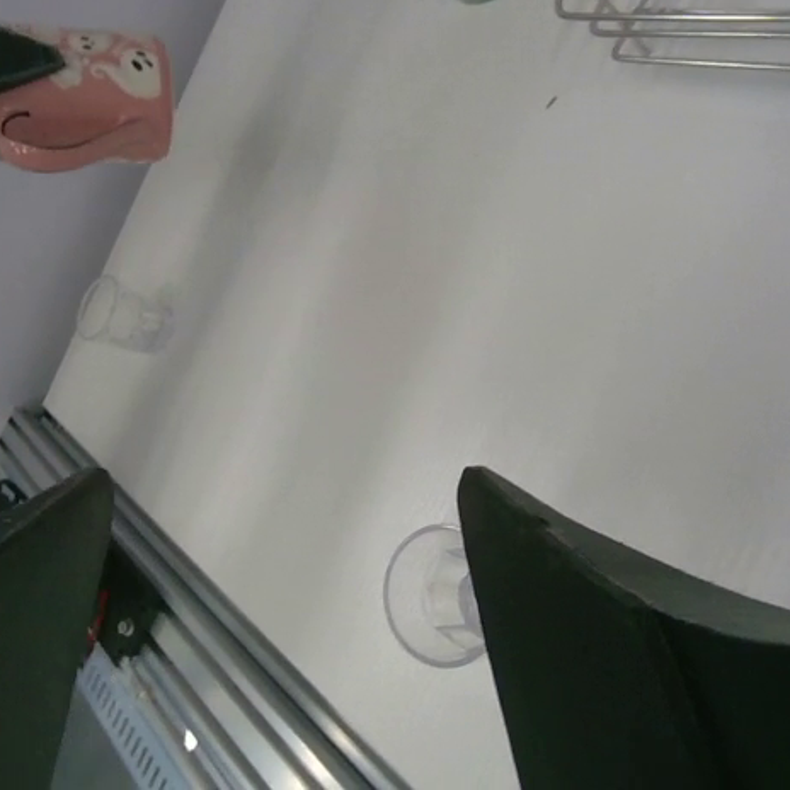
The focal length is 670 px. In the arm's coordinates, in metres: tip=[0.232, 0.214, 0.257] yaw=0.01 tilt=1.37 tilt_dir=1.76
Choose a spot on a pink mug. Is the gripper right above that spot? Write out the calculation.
Pink mug: at (103, 108)
Spot straight below the gripper: (622, 588)
Gap right in the picture ≈ -0.210 m
Gap up in the picture ≈ 0.304 m
Picture right, in the arm's axes = (cos(yaw), sin(yaw)) = (cos(0.01), sin(0.01)) = (1.000, 0.010)
Picture up, in the arm's axes = (-sin(yaw), cos(yaw)) = (-0.010, 1.000)
Move = gap right × picture right + gap up × picture up = -0.210 × (1.000, 0.010) + 0.304 × (-0.010, 1.000) = (-0.213, 0.302) m
Goal = tip + move = (0.232, 0.214) + (-0.213, 0.302) = (0.019, 0.516) m
Distance to move = √((-0.213)² + 0.302²) = 0.370 m
Lined up (within 0.02 m)? 0.370 ≥ 0.02, so no
